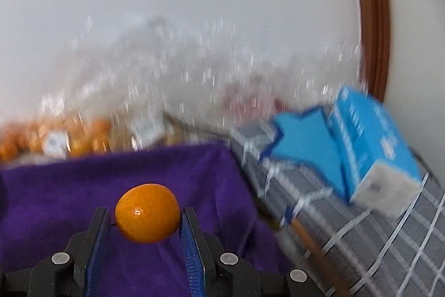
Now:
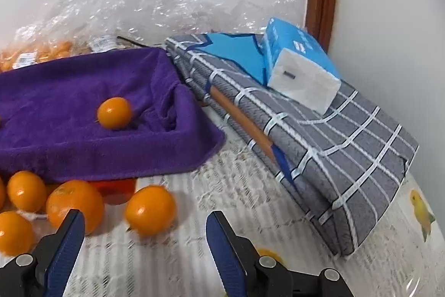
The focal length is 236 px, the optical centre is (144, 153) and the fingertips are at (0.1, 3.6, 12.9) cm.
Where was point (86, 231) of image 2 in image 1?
out of view
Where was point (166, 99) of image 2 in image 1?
[244, 243]
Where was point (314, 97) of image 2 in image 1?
[392, 204]
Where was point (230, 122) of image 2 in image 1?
[310, 262]
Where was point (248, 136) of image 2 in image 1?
[328, 282]
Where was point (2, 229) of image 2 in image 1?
out of view
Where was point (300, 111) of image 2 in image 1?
[380, 226]
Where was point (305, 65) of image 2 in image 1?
[394, 176]
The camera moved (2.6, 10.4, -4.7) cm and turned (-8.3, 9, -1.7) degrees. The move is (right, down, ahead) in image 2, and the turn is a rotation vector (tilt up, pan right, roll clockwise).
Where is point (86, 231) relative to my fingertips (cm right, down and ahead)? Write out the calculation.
Same point in image 1: out of view, so can't triangulate
Depth by eye ≈ 15.0 cm
Right of the camera ≈ -3.9 cm
Down from the camera ≈ 5.2 cm
From the fingertips = (right, down, depth) - fingertips = (-3.9, 5.2, 15.0) - (0.1, 3.6, 12.9) = (-4.0, 1.6, 2.1) cm
Is that point where the fingertips would close? no
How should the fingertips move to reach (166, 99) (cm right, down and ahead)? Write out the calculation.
Same point in image 1: (244, 243)
Lens distortion: too large to triangulate
Depth by eye ≈ 23.0 cm
Right of the camera ≈ 2.2 cm
Down from the camera ≈ -5.5 cm
From the fingertips = (right, down, depth) - fingertips = (2.2, -5.5, 23.0) - (0.1, 3.6, 12.9) = (2.1, -9.1, 10.1) cm
Is that point where the fingertips would close? no
